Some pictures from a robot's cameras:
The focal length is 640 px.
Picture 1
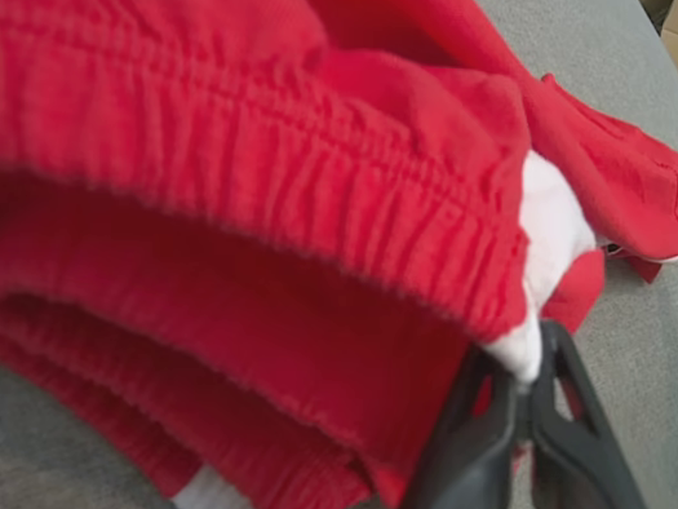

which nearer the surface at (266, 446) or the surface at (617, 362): surface at (266, 446)
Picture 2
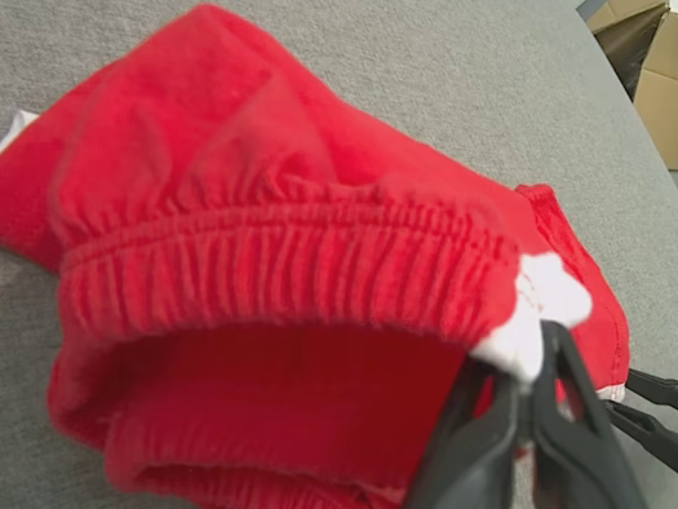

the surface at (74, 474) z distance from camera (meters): 0.17
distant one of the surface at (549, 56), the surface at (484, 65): surface at (549, 56)
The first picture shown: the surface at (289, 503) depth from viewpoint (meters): 0.13
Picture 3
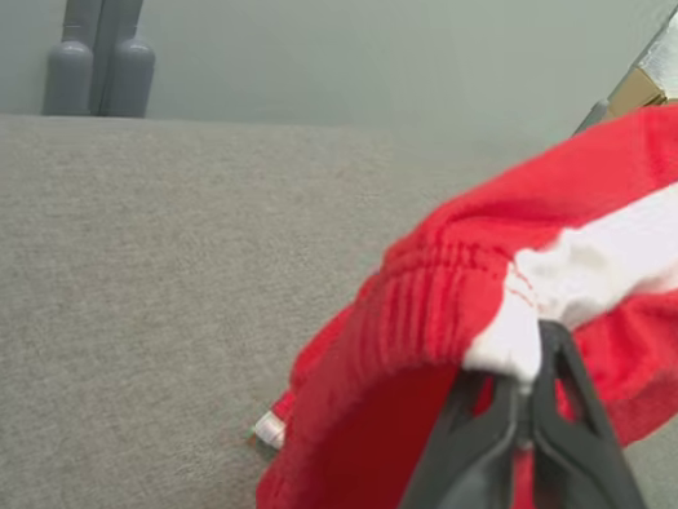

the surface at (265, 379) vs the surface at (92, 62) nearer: surface at (265, 379)
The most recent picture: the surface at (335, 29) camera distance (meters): 0.78
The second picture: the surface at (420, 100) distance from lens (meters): 0.33
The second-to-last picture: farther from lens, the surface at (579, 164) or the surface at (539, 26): surface at (539, 26)
